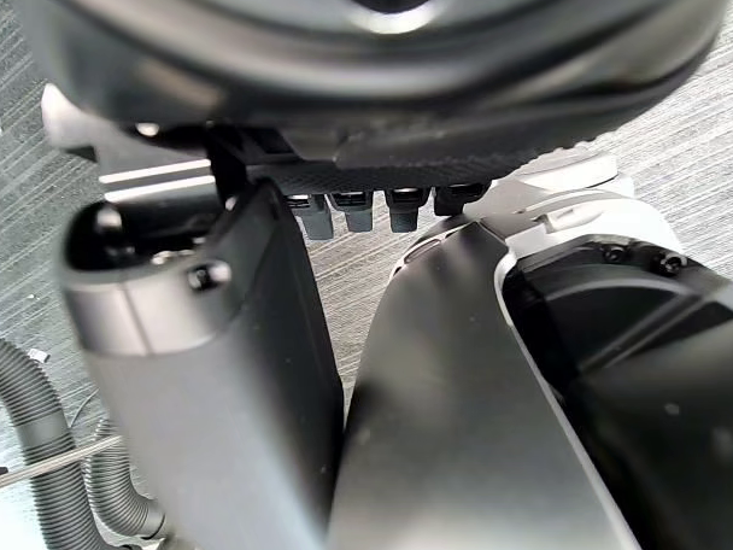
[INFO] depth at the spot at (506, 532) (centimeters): 4.9
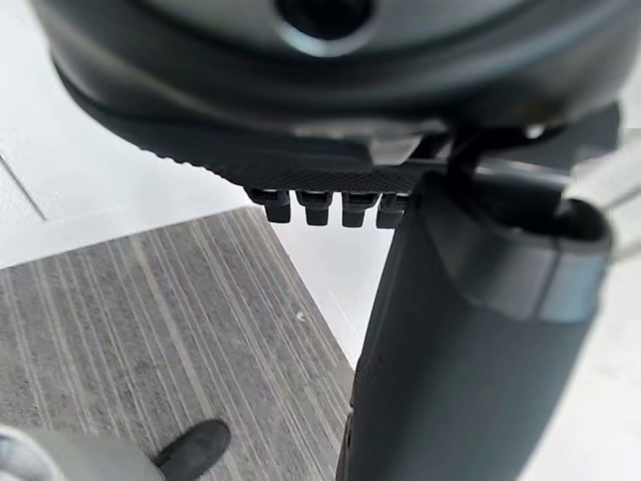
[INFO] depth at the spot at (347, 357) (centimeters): 65.0
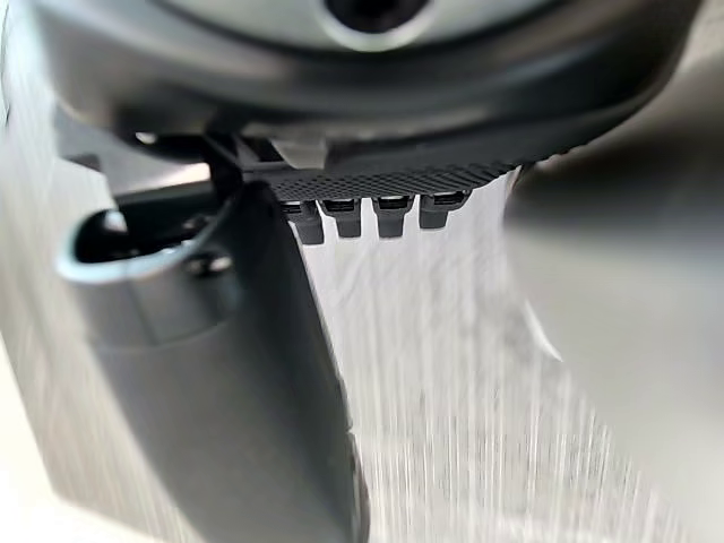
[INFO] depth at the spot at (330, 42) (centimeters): 4.1
